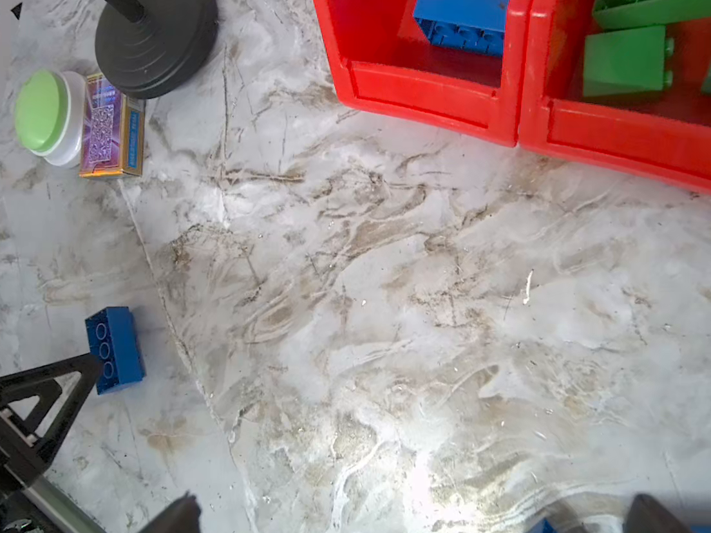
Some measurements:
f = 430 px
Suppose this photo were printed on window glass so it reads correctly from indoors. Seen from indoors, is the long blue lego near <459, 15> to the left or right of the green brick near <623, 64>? Left.
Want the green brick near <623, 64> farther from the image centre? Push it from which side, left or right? Left.
